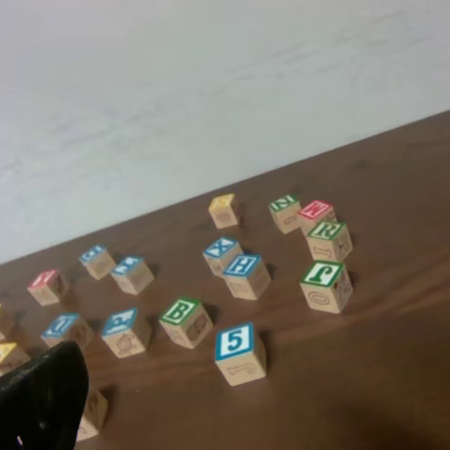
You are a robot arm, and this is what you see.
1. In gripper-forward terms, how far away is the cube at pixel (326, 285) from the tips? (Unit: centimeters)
Estimated 20.1 centimeters.
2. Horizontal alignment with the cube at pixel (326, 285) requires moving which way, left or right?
The answer is right.
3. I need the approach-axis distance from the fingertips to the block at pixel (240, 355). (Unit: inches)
6.1 inches or so.
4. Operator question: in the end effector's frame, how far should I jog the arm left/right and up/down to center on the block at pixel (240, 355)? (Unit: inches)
Move the gripper 1.2 inches left and 5.4 inches down.
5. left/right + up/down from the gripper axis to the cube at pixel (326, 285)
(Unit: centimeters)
Aligning the claw with the cube at pixel (326, 285) in the gripper's own frame takes 3.4 centimeters right and 10.8 centimeters down.
